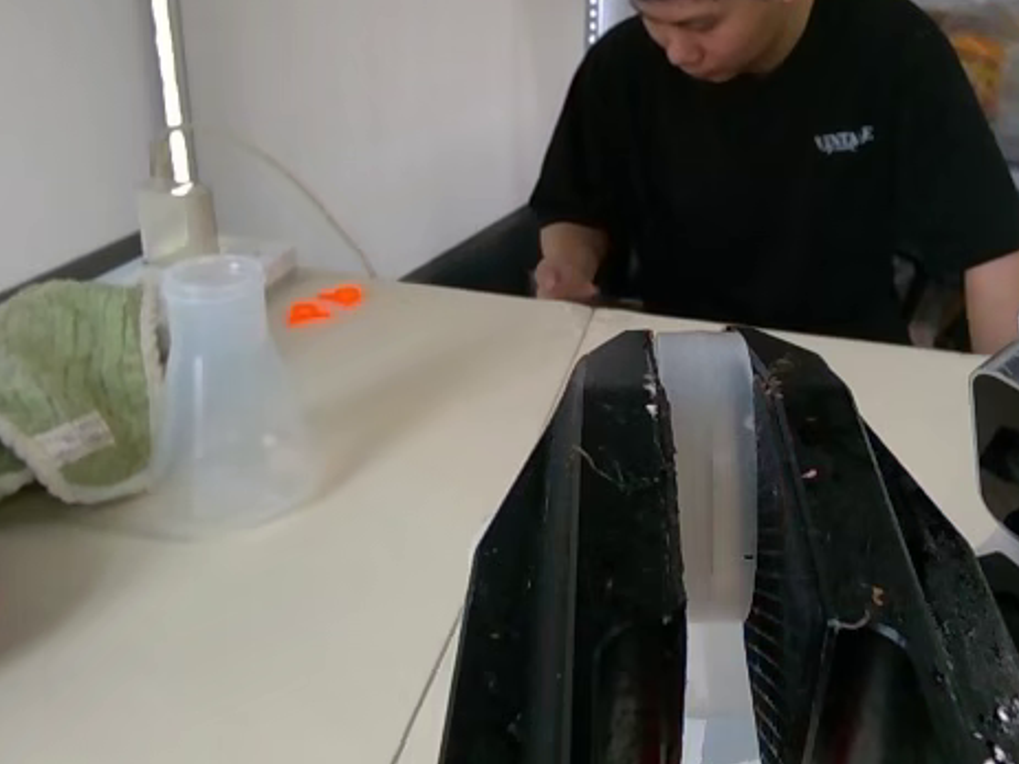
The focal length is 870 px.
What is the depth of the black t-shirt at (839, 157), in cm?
97.1
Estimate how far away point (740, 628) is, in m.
0.093
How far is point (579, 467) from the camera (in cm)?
7.0
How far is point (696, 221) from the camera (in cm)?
100.3
